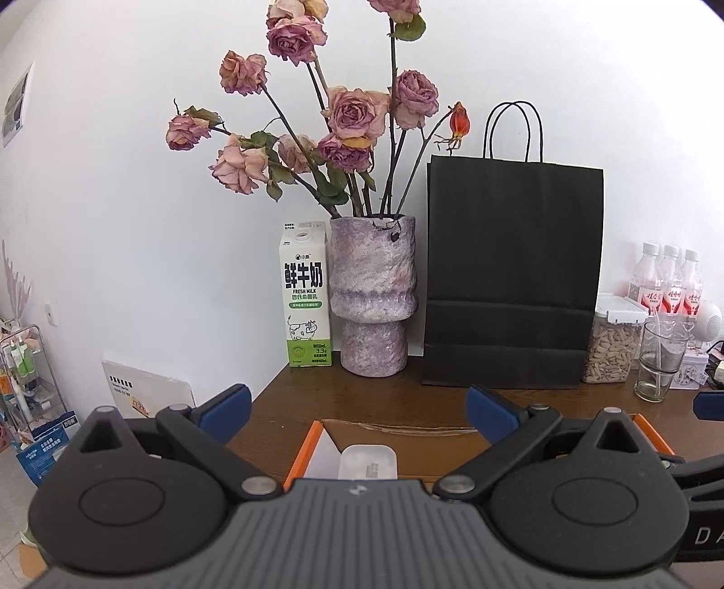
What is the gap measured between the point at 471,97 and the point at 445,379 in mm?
459

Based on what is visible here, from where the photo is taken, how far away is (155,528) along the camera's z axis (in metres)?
0.040

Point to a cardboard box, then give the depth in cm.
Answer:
(407, 448), 29.3 cm

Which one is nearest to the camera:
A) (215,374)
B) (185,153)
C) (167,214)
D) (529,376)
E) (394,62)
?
(394,62)

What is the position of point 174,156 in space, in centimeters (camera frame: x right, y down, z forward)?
(-41.0, -32.5, 61.7)

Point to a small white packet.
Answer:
[368, 461]

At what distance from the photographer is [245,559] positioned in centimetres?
3.8

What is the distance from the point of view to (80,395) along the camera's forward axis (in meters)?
1.003

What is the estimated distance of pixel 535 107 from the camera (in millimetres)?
441

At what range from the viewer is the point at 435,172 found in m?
0.430

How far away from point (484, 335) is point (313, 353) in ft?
0.893

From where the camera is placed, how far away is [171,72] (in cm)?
55.9

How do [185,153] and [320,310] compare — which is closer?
[320,310]

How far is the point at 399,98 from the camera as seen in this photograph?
338 millimetres

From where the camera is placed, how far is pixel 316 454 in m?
0.263

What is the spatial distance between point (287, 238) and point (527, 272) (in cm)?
36.1

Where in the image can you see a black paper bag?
[513,276]

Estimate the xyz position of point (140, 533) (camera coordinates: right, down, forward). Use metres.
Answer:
(-0.037, 0.039, 0.038)

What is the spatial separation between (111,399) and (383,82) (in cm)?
125.3

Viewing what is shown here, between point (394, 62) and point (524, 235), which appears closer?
point (394, 62)

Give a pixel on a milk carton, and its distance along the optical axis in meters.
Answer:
[304,297], 0.527 meters
